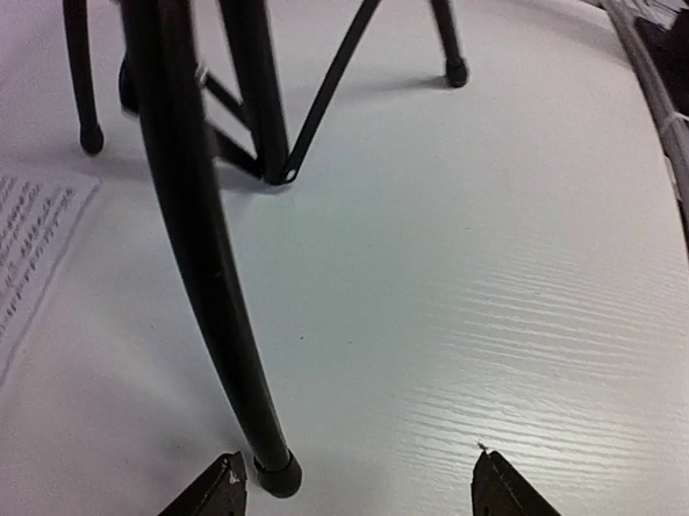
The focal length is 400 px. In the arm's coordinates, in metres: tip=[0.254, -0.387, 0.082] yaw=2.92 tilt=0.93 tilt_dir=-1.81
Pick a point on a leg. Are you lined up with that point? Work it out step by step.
Leg: at (78, 26)
Where the gripper would land, going straight down: (357, 473)
Gap right in the picture ≈ -0.148 m
Gap up in the picture ≈ 0.185 m
Picture right, in the arm's axes = (cos(yaw), sin(yaw)) = (cos(2.92), sin(2.92)) = (-0.976, 0.220)
Picture up, in the arm's axes = (-sin(yaw), cos(yaw)) = (-0.220, -0.976)
Move = gap right × picture right + gap up × picture up = -0.148 × (-0.976, 0.220) + 0.185 × (-0.220, -0.976) = (0.104, -0.213) m
Target = tip + move = (0.254, -0.387) + (0.104, -0.213) = (0.358, -0.600) m
Distance to move = √(0.104² + (-0.213)²) = 0.237 m
Lined up (within 0.02 m)? 0.237 ≥ 0.02, so no
